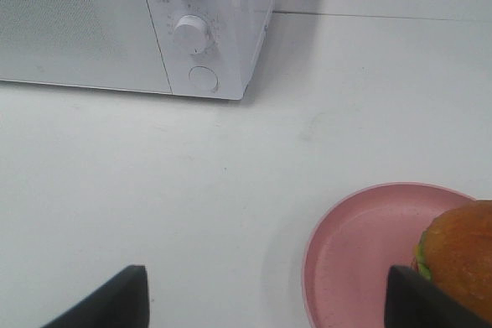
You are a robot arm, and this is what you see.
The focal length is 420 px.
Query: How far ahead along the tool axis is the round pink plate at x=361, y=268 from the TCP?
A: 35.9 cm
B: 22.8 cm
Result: B
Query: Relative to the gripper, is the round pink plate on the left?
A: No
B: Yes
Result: A
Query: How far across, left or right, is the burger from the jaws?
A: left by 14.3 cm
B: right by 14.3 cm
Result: B
